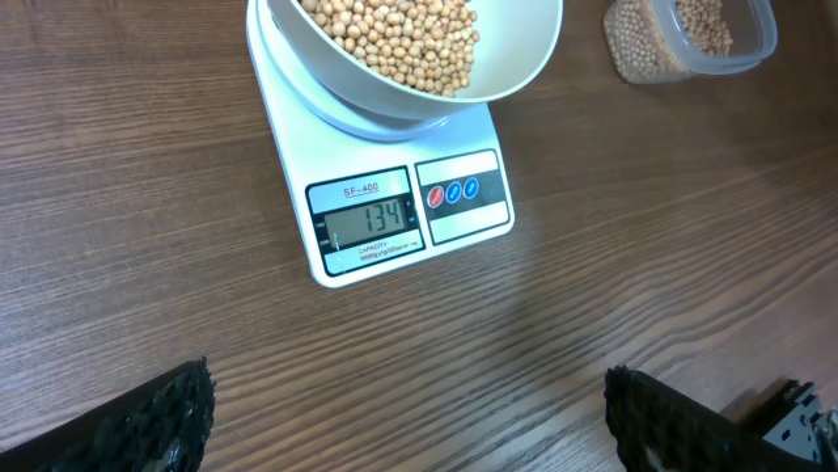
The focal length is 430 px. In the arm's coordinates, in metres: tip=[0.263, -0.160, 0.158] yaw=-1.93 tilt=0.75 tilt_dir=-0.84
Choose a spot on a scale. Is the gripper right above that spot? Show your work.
Scale: at (400, 185)
Going straight down, the gripper lands at: (301, 343)
Gap right in the picture: about 0.052 m
Gap up in the picture: about 0.098 m
Picture right, in the arm's axes = (cos(yaw), sin(yaw)) = (cos(-1.93), sin(-1.93)) = (-0.352, -0.936)
Picture up, in the arm's axes = (-sin(yaw), cos(yaw)) = (0.936, -0.352)
Move = gap right * picture right + gap up * picture up = 0.052 * (-0.352, -0.936) + 0.098 * (0.936, -0.352) = (0.073, -0.083) m
Goal = tip + move = (0.263, -0.160) + (0.073, -0.083) = (0.336, -0.243) m
Distance to move = sqrt(0.073^2 + (-0.083)^2) = 0.111 m
Lined up (within 0.02 m)? 0.111 >= 0.02, so no
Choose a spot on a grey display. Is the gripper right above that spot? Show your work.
Grey display: at (368, 222)
Going straight down, the gripper lands at: (301, 343)
Gap right in the picture: about 0.033 m
Gap up in the picture: about 0.072 m
Picture right, in the arm's axes = (cos(yaw), sin(yaw)) = (cos(-1.93), sin(-1.93)) = (-0.352, -0.936)
Picture up, in the arm's axes = (-sin(yaw), cos(yaw)) = (0.936, -0.352)
Move = gap right * picture right + gap up * picture up = 0.033 * (-0.352, -0.936) + 0.072 * (0.936, -0.352) = (0.056, -0.056) m
Goal = tip + move = (0.263, -0.160) + (0.056, -0.056) = (0.319, -0.216) m
Distance to move = sqrt(0.056^2 + (-0.056)^2) = 0.079 m
Lined up (within 0.02 m)? 0.079 >= 0.02, so no
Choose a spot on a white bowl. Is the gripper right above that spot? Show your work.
White bowl: at (519, 25)
Going straight down, the gripper lands at: (301, 343)
Gap right in the picture: about 0.105 m
Gap up in the picture: about 0.191 m
Picture right, in the arm's axes = (cos(yaw), sin(yaw)) = (cos(-1.93), sin(-1.93)) = (-0.352, -0.936)
Picture up, in the arm's axes = (-sin(yaw), cos(yaw)) = (0.936, -0.352)
Move = gap right * picture right + gap up * picture up = 0.105 * (-0.352, -0.936) + 0.191 * (0.936, -0.352) = (0.142, -0.166) m
Goal = tip + move = (0.263, -0.160) + (0.142, -0.166) = (0.405, -0.326) m
Distance to move = sqrt(0.142^2 + (-0.166)^2) = 0.218 m
Lined up (within 0.02 m)? 0.218 >= 0.02, so no
